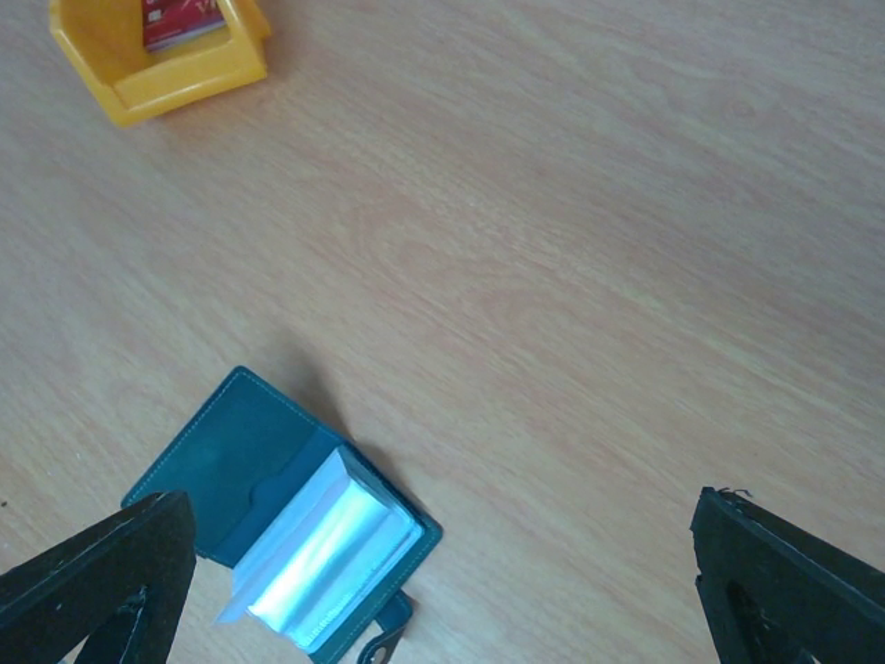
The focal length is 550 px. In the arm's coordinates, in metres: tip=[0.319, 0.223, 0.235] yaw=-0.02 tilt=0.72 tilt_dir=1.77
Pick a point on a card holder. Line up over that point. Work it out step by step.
Card holder: at (250, 448)
Going straight down, the gripper lands at: (518, 482)
Offset right in the image ≈ -0.149 m
Offset up in the image ≈ 0.018 m
Image right, in the arm's axes = (cos(yaw), sin(yaw)) = (cos(-0.02), sin(-0.02)) = (1.000, -0.020)
Image up, in the arm's axes = (-sin(yaw), cos(yaw)) = (0.020, 1.000)
Move = offset right · image right + offset up · image up = -0.149 · (1.000, -0.020) + 0.018 · (0.020, 1.000) = (-0.149, 0.021) m
Goal = tip + move = (0.319, 0.223) + (-0.149, 0.021) = (0.170, 0.244) m
Length of the move = √((-0.149)² + 0.021²) = 0.150 m
Lined up to begin with (within 0.02 m)? 0.150 ≥ 0.02, so no
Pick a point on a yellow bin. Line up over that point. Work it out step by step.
Yellow bin: at (136, 83)
Going straight down, the gripper lands at: (518, 482)
Offset right in the image ≈ -0.248 m
Offset up in the image ≈ 0.263 m
Image right, in the arm's axes = (cos(yaw), sin(yaw)) = (cos(-0.02), sin(-0.02)) = (1.000, -0.020)
Image up, in the arm's axes = (-sin(yaw), cos(yaw)) = (0.020, 1.000)
Move = offset right · image right + offset up · image up = -0.248 · (1.000, -0.020) + 0.263 · (0.020, 1.000) = (-0.243, 0.268) m
Goal = tip + move = (0.319, 0.223) + (-0.243, 0.268) = (0.076, 0.491) m
Length of the move = √((-0.243)² + 0.268²) = 0.362 m
Lined up to begin with (within 0.02 m)? 0.362 ≥ 0.02, so no
